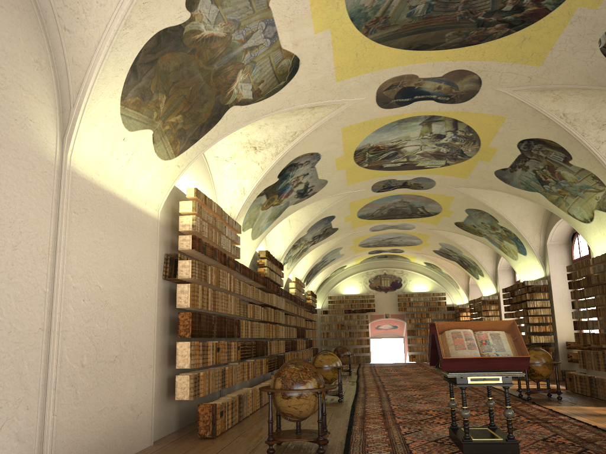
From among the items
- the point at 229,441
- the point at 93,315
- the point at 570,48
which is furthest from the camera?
the point at 570,48

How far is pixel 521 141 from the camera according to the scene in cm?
1444

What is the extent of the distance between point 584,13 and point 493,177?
349 inches

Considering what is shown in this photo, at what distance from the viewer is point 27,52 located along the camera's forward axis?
20.6 ft

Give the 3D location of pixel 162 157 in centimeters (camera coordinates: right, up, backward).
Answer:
(-250, 142, -932)

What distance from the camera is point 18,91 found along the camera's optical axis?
606 cm

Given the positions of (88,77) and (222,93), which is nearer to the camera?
(88,77)

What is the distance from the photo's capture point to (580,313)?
51.1ft

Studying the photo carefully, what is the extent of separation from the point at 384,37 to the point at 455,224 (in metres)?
16.3

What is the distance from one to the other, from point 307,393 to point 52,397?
368 centimetres

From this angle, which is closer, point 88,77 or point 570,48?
point 88,77

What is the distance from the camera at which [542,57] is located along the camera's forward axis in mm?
10537

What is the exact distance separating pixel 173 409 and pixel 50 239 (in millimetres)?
5223

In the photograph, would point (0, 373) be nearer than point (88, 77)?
Yes

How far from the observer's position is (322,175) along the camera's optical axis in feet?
55.5

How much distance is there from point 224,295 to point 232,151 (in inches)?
148

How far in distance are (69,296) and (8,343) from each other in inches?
45.4

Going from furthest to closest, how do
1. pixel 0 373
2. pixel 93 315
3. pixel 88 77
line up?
pixel 93 315 → pixel 88 77 → pixel 0 373

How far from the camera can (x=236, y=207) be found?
14.4m

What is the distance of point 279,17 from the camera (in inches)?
336

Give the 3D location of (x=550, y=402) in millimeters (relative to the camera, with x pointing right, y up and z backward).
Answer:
(6435, -4286, -13632)

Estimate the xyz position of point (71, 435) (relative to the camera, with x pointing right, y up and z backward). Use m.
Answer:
(-2.95, -2.53, -6.69)

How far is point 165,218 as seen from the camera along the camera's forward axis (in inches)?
414
